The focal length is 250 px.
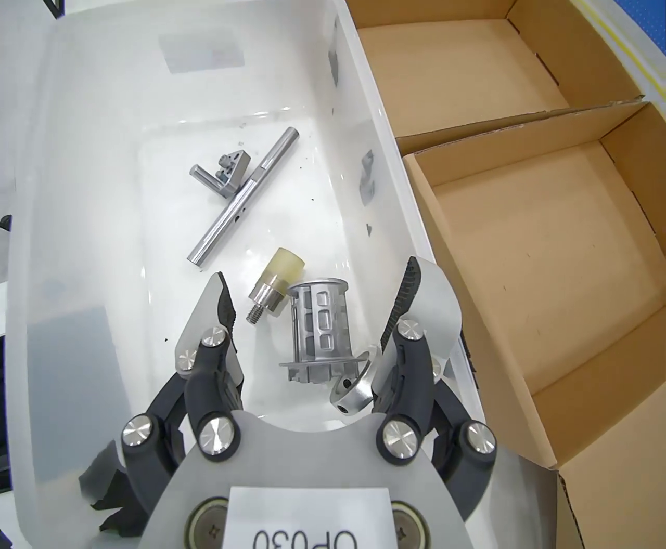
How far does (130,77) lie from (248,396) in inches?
10.03

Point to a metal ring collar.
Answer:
(356, 388)

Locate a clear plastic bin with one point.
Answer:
[78, 218]

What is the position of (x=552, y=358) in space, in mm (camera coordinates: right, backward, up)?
(202, -206, -77)

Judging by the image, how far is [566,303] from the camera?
0.220m

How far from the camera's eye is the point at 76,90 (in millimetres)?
159

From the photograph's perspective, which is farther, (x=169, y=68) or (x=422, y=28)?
(x=422, y=28)

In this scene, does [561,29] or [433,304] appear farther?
[561,29]

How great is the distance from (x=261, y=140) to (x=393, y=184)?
6.18 inches

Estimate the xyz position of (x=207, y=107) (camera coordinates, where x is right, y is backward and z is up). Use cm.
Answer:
(-10.2, -22.6, 14.7)

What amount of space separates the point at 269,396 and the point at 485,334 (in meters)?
0.152

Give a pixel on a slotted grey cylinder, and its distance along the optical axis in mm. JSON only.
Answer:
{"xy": [320, 327], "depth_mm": 161}

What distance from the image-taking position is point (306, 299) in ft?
0.548

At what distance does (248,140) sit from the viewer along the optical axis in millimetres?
236

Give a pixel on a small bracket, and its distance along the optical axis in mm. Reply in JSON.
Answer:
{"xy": [229, 171], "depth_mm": 215}

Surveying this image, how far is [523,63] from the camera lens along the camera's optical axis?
292 mm

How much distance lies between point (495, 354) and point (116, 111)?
32.0 cm

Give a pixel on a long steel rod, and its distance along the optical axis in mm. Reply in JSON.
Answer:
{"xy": [243, 196], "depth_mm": 219}

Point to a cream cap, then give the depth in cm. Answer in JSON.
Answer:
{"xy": [273, 284], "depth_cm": 18.6}

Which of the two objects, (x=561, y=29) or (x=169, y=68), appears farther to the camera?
(x=561, y=29)

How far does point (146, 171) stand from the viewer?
225 mm

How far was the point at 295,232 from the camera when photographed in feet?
0.719

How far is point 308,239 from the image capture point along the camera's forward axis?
0.218 m
